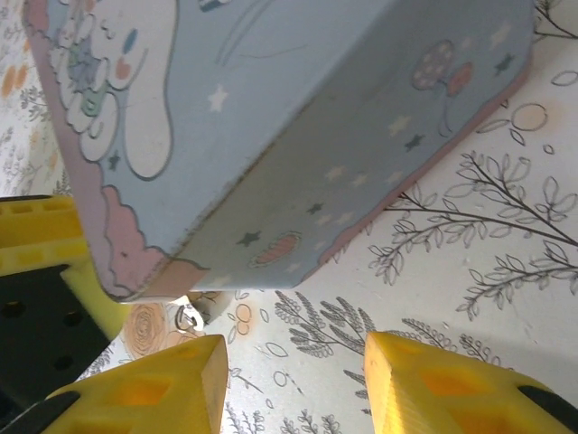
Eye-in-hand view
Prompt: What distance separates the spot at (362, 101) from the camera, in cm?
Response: Somewhere near 7 cm.

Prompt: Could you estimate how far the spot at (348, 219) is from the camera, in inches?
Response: That's 5 in.

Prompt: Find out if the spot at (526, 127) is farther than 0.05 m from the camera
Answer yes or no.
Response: Yes

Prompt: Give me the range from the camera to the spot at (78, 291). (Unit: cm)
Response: The depth is 12 cm.

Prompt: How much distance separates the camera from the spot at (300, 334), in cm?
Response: It's roughly 14 cm from the lens.

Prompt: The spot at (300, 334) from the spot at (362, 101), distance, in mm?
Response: Roughly 99 mm in a straight line.

